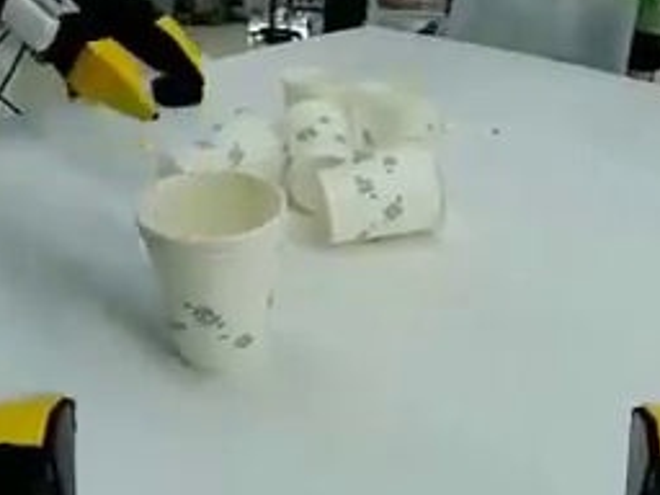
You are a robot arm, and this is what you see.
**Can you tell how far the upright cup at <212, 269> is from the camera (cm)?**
24.1 centimetres

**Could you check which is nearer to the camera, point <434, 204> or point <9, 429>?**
point <9, 429>

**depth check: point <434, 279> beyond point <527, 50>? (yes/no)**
no

